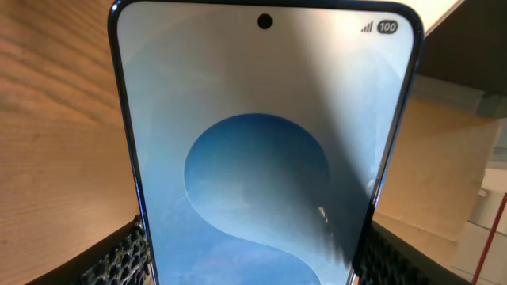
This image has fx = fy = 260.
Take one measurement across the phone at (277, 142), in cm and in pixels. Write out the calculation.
Real size ≈ 7.6 cm
Opposite edges: (128, 142), (392, 142)
Size in the image = 392 − 128 = 264 px
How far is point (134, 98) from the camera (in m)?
0.071
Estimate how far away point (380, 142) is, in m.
0.073
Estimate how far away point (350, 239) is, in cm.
8.7
